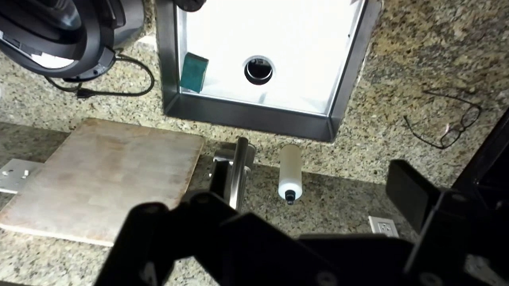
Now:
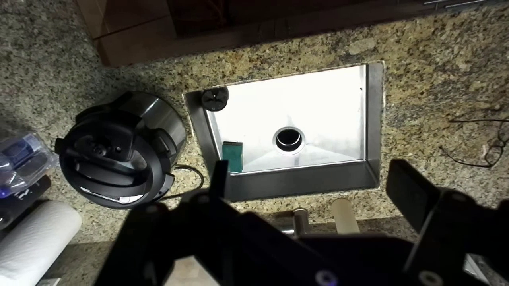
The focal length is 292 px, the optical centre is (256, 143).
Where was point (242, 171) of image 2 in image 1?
[201, 93]
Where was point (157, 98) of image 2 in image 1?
out of view
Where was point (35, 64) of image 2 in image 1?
out of view
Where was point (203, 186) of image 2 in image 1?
[151, 90]
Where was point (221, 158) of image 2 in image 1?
[181, 69]
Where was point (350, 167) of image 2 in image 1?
[312, 119]
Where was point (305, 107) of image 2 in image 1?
[286, 39]
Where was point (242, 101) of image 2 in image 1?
[218, 10]
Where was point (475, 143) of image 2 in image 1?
[437, 122]
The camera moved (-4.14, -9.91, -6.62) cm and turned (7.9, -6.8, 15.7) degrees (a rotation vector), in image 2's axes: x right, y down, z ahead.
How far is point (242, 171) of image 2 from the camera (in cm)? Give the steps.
In image 1: (201, 93)
Lens distortion: small
With the camera's turn undone = (201, 93) rotated by (-7.9, 6.8, -15.7) degrees = (231, 145)
Parallax in y = 145 - 171 = -26 px
Pixels from centre = 145 - 143 = 2 px
Depth = (focal length · move down - pixels from centre · move ahead) / parallax = (292 · (-9.91) - 2 · (-6.62)) / (-26) = (-2893.72 - (-13.24)) / (-26) = -2880.48 / (-26) = 110.8 cm
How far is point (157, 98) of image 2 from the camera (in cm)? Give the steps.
In image 1: out of view, so can't triangulate
Depth by eye ≈ 78.8 cm
